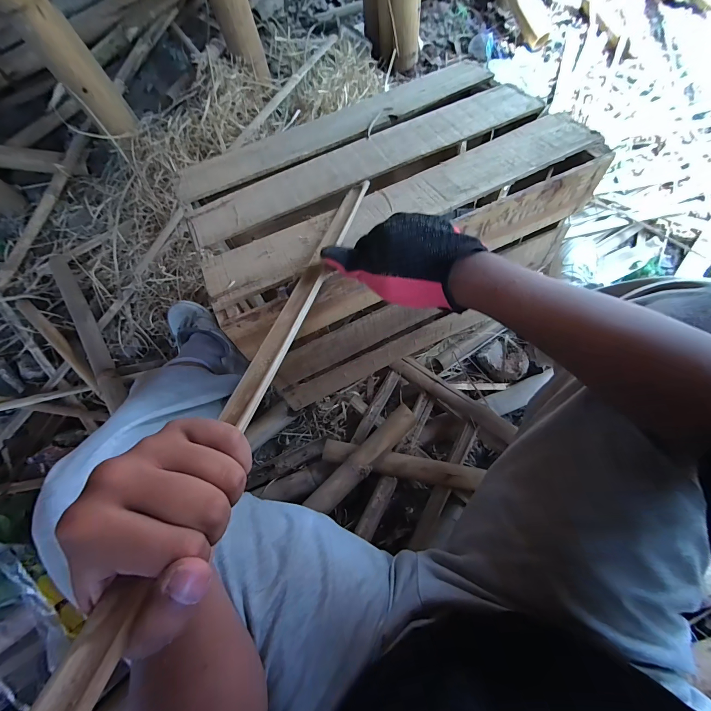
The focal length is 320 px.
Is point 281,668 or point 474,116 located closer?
point 281,668

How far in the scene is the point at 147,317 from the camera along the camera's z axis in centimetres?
87.1

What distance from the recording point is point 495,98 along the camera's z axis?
21.00 inches

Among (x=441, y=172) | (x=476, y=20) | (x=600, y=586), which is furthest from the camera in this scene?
(x=476, y=20)

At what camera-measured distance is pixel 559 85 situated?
1119mm

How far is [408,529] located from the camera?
0.640 meters

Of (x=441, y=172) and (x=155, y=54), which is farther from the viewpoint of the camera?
(x=155, y=54)

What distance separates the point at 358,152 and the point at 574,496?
546 millimetres

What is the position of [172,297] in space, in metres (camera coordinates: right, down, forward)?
(-0.504, -0.161, 0.887)

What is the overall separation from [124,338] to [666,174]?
63.30 inches

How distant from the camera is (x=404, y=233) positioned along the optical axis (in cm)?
30.2

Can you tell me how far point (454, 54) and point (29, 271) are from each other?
1.625 m

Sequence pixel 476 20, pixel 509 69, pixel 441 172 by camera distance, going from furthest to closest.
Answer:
pixel 476 20 > pixel 509 69 > pixel 441 172

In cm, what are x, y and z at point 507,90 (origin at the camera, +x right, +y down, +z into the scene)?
(25.5, -44.4, 54.1)

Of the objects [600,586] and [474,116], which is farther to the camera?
[474,116]

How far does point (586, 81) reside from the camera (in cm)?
111.2

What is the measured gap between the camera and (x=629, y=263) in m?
0.851

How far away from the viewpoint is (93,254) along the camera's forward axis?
925 millimetres

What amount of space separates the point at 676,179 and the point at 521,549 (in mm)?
1198

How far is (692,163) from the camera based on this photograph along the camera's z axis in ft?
3.143

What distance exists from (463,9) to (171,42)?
112.2 cm

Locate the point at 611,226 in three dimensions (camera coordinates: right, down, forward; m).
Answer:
(0.681, -0.342, 0.857)

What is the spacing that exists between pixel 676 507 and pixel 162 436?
411mm
